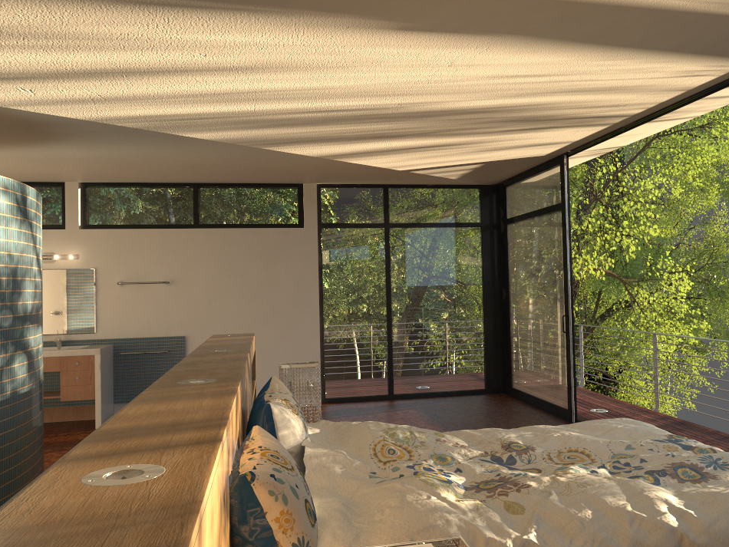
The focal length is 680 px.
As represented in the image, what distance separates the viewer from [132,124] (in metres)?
2.79

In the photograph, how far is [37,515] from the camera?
1046 millimetres

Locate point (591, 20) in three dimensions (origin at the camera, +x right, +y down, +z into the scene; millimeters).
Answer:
(814, -910, 2372)

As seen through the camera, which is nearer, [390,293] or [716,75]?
[716,75]

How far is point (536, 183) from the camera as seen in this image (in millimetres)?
6829

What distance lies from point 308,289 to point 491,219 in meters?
2.32

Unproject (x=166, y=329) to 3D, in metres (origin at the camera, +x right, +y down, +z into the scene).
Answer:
(-2.09, 0.59, 7.38)

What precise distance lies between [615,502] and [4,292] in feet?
7.21

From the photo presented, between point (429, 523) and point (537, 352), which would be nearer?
point (429, 523)

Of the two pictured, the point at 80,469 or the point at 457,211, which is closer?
the point at 80,469

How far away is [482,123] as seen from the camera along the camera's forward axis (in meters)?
4.02

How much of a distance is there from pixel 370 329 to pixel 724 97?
445 centimetres

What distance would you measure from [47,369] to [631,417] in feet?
18.2

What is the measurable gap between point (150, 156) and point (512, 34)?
2603 millimetres

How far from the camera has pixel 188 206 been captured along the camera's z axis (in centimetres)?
753

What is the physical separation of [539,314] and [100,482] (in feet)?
19.9

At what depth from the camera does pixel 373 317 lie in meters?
7.80

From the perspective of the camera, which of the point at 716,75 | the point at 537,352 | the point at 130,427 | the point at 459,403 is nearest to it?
the point at 130,427

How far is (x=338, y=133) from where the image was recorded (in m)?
3.61

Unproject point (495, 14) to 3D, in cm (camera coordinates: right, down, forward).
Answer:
(42, -84, 216)

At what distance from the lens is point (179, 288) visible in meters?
7.41

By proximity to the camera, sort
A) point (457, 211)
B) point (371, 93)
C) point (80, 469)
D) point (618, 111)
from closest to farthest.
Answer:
point (80, 469) → point (371, 93) → point (618, 111) → point (457, 211)

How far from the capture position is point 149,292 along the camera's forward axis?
7.37 m
